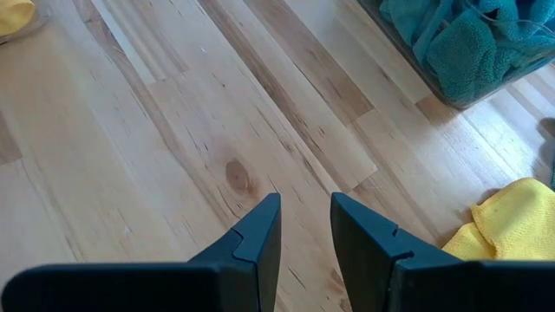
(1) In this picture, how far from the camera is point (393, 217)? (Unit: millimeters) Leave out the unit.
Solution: 235
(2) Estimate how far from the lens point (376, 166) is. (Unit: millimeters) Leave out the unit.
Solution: 252
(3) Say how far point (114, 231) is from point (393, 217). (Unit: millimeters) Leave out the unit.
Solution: 210
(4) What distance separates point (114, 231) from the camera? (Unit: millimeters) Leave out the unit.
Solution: 185
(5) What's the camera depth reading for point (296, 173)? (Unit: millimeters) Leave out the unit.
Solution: 231
